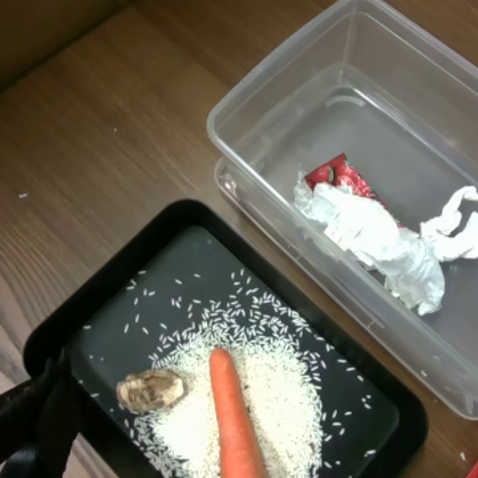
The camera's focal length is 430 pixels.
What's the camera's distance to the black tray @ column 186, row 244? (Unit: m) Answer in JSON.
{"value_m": 0.391}
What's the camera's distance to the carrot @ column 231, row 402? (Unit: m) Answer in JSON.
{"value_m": 0.331}
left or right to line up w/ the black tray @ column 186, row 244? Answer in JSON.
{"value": "left"}
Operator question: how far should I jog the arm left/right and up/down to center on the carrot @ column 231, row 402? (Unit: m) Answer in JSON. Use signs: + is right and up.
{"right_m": -0.040, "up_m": -0.186}
